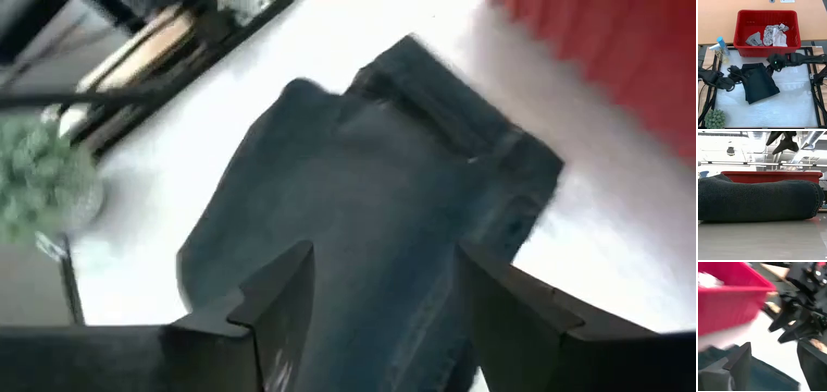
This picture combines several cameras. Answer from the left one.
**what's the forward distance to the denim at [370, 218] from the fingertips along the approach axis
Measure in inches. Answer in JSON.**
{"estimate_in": 8.9}

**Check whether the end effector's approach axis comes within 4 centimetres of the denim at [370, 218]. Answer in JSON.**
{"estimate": false}

